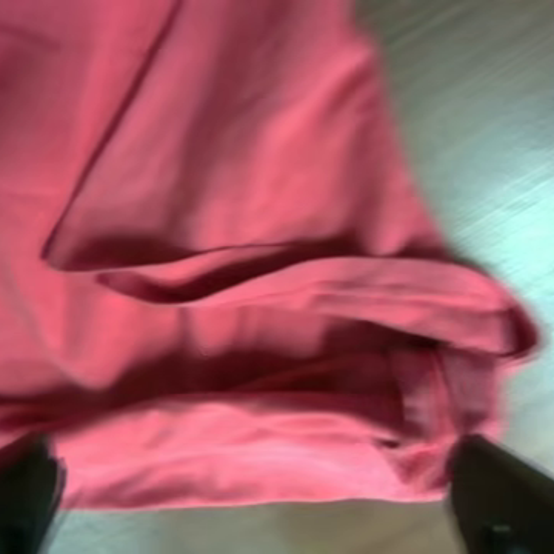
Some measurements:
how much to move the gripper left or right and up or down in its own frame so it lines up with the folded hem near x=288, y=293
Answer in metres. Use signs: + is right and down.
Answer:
0.016, 0.034
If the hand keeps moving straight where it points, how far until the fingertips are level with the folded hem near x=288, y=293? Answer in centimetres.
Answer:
13.8
